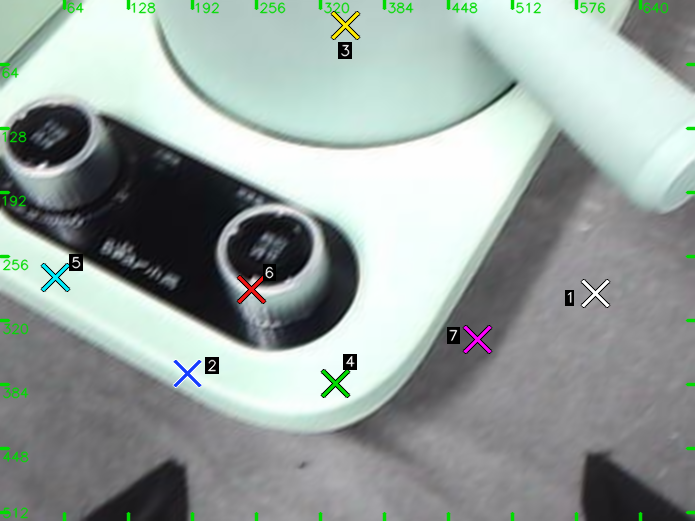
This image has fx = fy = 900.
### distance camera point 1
34.2 cm.

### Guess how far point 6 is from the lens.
26.7 cm.

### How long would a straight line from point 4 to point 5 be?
9.9 cm.

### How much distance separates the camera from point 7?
33.5 cm.

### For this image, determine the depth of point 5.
29.4 cm.

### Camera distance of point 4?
26.9 cm.

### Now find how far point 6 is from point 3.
8.2 cm.

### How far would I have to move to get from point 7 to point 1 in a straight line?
5.0 cm.

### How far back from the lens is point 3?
26.1 cm.

